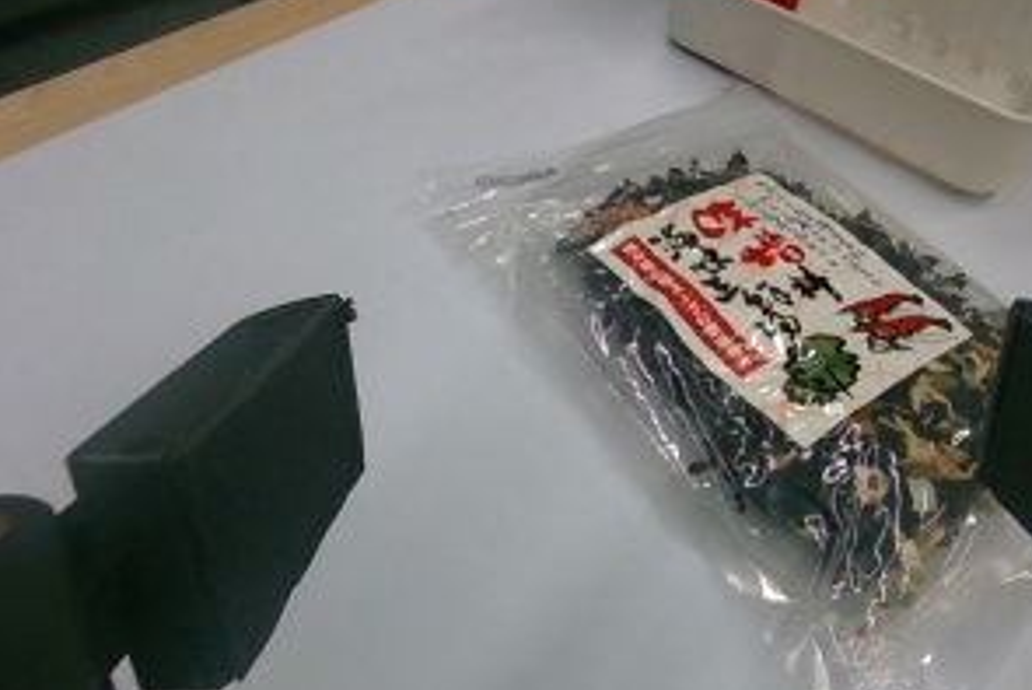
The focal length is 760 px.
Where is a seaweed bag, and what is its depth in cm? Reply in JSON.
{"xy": [778, 327], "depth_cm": 28.2}
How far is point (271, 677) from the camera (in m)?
0.209
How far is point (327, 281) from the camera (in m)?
0.303
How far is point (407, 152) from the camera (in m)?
0.359
